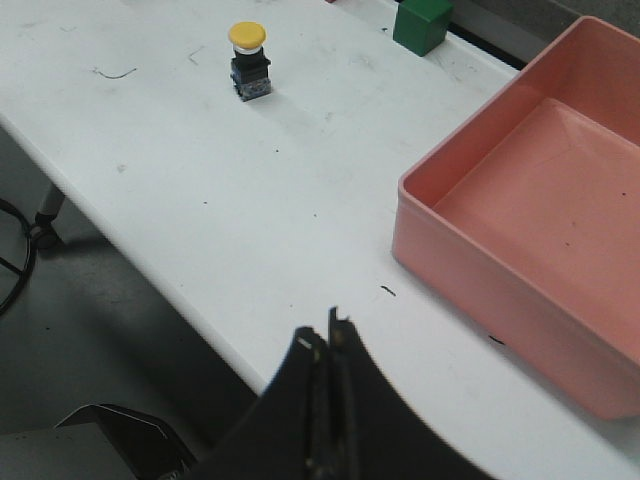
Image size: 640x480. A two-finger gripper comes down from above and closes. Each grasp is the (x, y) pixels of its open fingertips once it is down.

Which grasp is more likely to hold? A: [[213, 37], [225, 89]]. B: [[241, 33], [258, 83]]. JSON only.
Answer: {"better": "B", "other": "slips"}

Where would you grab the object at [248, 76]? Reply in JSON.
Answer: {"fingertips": [[221, 58], [277, 56]]}

